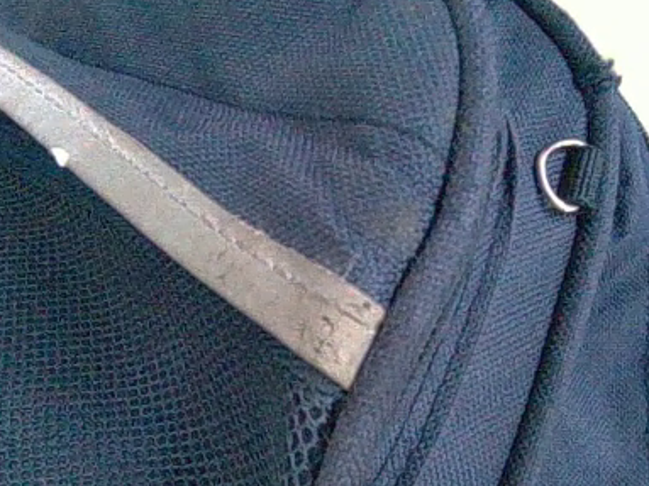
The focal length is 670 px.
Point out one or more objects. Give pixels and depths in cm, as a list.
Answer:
- student bag (77, 400): 12.2 cm
- grey reflective strip (197, 236): 9.2 cm

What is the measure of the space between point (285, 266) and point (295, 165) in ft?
0.05

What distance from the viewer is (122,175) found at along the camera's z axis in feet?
0.33

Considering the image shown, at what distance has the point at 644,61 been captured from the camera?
0.29 meters

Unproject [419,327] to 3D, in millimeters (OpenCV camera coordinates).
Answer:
(11, 10, 81)

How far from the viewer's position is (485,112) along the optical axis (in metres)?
0.09

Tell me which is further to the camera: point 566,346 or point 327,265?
point 566,346

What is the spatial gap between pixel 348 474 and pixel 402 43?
6.0 cm

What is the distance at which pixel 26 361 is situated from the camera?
0.422 ft

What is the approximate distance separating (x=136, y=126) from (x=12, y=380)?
2.29 inches

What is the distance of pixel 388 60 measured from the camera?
0.317ft

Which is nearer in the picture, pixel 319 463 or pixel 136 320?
pixel 319 463

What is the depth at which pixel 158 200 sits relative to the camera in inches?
3.80

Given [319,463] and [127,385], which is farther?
[127,385]

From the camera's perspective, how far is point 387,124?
0.09 m

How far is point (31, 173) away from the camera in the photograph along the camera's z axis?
0.15m

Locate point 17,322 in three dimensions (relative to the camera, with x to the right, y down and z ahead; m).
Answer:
(-0.063, 0.016, 0.134)
